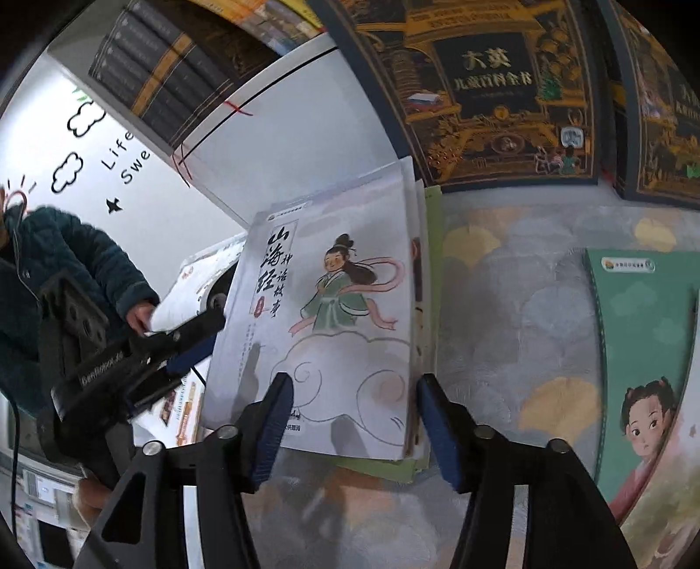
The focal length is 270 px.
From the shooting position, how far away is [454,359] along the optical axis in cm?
16.5

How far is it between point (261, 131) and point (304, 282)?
0.19 meters

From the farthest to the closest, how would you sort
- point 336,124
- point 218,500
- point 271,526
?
point 336,124
point 271,526
point 218,500

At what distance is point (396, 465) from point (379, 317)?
0.270 ft

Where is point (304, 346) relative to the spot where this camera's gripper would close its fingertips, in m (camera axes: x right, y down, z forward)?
(-0.031, -0.014, 0.032)

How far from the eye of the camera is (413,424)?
11.7 centimetres

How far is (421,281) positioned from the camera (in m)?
0.15

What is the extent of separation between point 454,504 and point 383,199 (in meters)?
0.21

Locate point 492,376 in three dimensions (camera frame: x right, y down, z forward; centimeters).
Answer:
(8.6, 4.1, 14.8)

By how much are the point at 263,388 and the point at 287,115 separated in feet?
0.82

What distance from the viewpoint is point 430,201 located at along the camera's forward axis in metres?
0.20

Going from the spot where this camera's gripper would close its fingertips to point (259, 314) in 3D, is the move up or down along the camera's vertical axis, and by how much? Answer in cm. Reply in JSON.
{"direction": "up", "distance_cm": 3.3}

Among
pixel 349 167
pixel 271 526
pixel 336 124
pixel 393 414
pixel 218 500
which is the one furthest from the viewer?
pixel 349 167

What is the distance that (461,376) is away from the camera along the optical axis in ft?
0.52

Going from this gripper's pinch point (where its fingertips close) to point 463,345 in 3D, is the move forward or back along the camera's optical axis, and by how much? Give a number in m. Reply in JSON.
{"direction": "forward", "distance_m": 0.037}

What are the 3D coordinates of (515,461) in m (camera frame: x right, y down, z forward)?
(0.051, 0.047, 0.063)

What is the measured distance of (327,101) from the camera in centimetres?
19.6

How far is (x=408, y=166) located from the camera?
0.20 metres

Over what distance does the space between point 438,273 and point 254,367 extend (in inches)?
5.60

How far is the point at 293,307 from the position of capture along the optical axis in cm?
18.1

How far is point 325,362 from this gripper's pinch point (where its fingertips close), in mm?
27

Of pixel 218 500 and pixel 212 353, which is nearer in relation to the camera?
pixel 218 500

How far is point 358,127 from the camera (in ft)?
0.72

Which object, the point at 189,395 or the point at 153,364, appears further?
the point at 189,395

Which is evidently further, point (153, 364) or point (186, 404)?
point (186, 404)

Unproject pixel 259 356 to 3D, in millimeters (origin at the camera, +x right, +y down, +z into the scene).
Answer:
(-64, 32, 176)

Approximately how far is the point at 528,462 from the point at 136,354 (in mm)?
179
